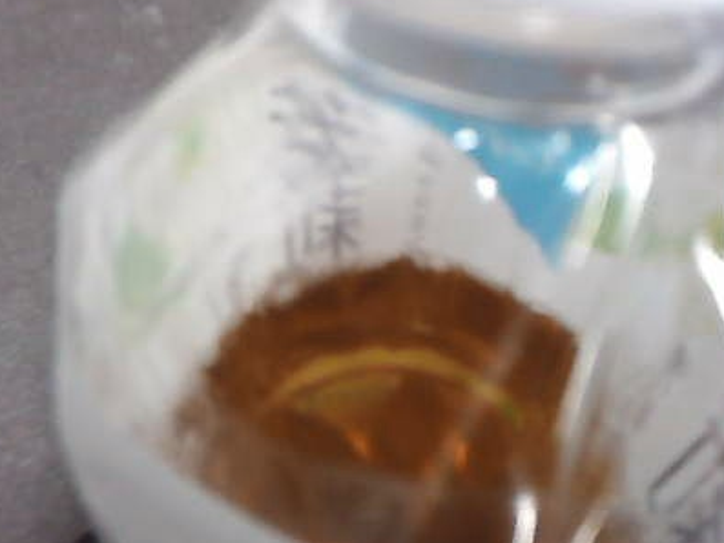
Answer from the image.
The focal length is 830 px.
### For this image, determine the depth of the spot at pixel x=44, y=345. Answer in centimeters.
26.8 cm

### the depth at the spot at pixel x=84, y=166 (centimeters)?
31.7 cm

### Depth order question: does the spot at pixel x=230, y=512 come after the spot at pixel x=106, y=469 going away from the camera?
no

### What depth would a depth sensor at the camera report for the spot at pixel x=51, y=367 (centimeters)?
26.3 cm

### Measure the spot at pixel x=99, y=88 to the spot at pixel x=106, y=469, straight line. Answer in centimeters.
17.6 cm

### Which is at less depth: the spot at pixel x=82, y=447 or the spot at pixel x=99, y=88?
the spot at pixel x=82, y=447

